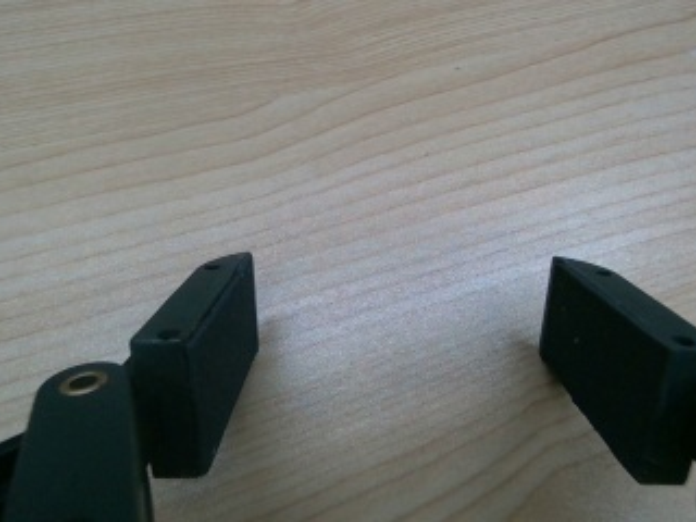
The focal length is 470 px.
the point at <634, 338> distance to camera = 0.069 meters.
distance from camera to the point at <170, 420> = 0.066 meters.
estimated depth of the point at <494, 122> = 0.143 meters.
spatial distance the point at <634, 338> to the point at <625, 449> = 0.017 meters.
